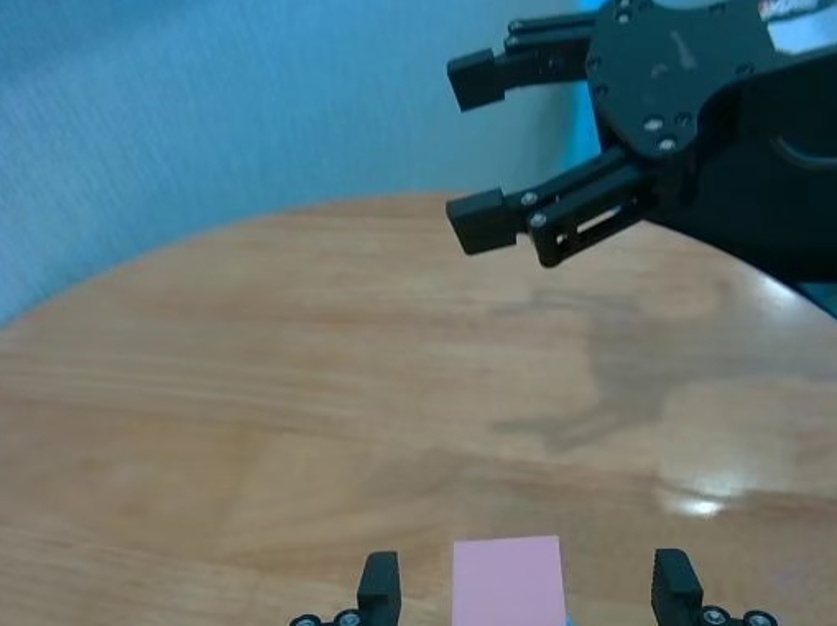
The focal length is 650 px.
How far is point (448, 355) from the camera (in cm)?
36.1
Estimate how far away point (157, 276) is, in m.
0.440
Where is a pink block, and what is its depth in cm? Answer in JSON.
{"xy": [510, 603], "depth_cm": 16.5}
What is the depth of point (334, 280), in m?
0.418
